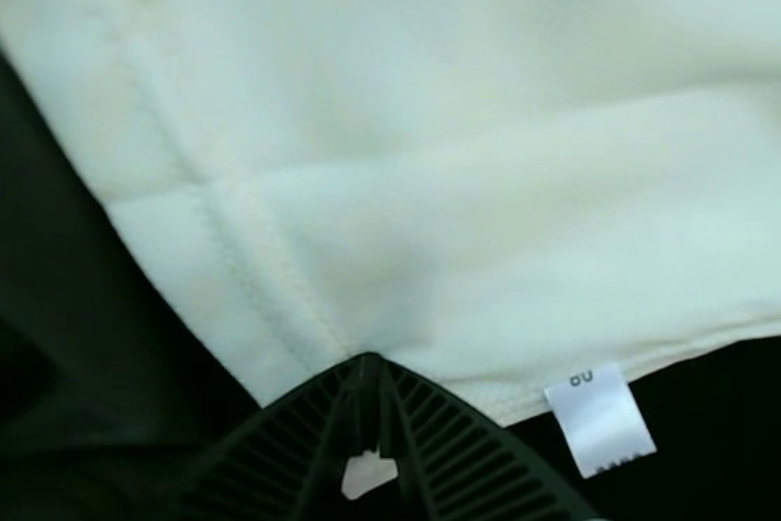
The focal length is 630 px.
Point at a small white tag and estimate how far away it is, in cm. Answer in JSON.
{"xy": [594, 437], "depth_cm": 14.4}
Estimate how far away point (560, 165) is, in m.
0.14
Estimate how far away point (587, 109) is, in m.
0.14
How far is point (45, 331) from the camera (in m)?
0.13
